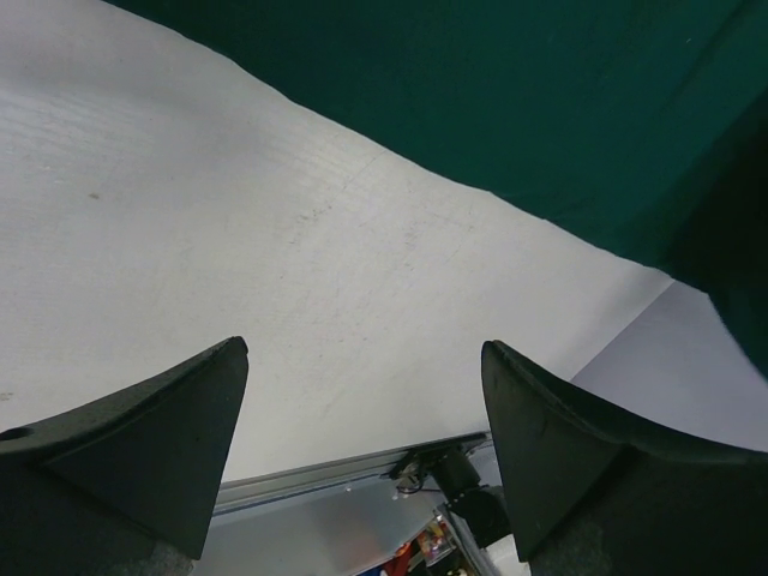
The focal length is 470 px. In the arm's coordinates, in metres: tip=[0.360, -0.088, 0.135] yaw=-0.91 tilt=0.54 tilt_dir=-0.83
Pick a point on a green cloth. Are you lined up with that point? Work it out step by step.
Green cloth: pixel (588, 111)
Where the gripper would land: (240, 163)
Gap right in the image ≈ 0.193 m
Gap up in the image ≈ -0.009 m (as if seen from straight overhead; perspective puts the point's pixel above the landing spot)
Image right, in the arm's axes = (cos(yaw), sin(yaw)) = (cos(-0.91), sin(-0.91)) = (0.614, -0.790)
Image up, in the arm's axes = (-sin(yaw), cos(yaw)) = (0.790, 0.614)
Move = gap right * image right + gap up * image up = 0.193 * (0.614, -0.790) + (-0.009) * (0.790, 0.614) = (0.111, -0.158) m
New position = tip + move = (0.360, -0.088) + (0.111, -0.158) = (0.471, -0.246) m
Length of the move = sqrt(0.111^2 + (-0.158)^2) = 0.193 m
Lined up (within 0.02 m)? 0.193 >= 0.02, so no
